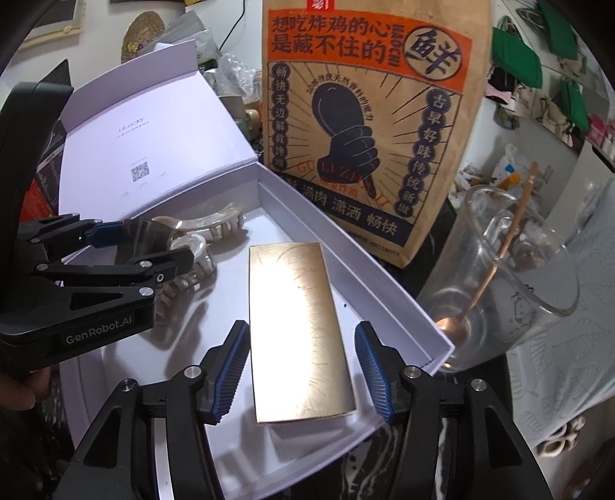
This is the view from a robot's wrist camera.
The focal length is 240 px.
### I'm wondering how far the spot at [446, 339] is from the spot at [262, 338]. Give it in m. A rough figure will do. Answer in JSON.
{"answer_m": 0.09}

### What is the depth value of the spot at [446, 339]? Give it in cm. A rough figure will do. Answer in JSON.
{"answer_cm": 10}

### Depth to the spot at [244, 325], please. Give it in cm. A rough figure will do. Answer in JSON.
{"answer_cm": 11}

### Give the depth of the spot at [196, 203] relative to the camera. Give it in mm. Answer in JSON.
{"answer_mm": 200}

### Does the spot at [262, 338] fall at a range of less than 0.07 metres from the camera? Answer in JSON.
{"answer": false}

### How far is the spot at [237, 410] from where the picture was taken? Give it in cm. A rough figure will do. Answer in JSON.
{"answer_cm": 13}

